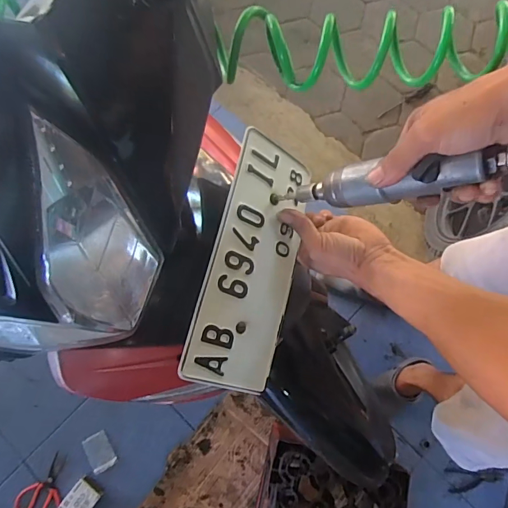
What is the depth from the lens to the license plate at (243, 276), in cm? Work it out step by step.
Edge pixels: (285, 150), (217, 387)
Actual span parallel to the image plane ≈ 26.7 cm
Apparent span = √((285 - 217)² + (387 - 150)²) = 247 px
Focal length ≈ 420 px
Depth = focal length · actual span / apparent span = 420 · 26.7 / 247 = 45.4 cm
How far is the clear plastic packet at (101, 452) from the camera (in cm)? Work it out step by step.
Edge pixels: (91, 435), (107, 469)
Actual span parallel to the image plane ≈ 10.9 cm
Apparent span = √((107 - 91)² + (469 - 435)²) = 38 px
Depth = focal length · actual span / apparent span = 420 · 10.9 / 38 = 120.5 cm
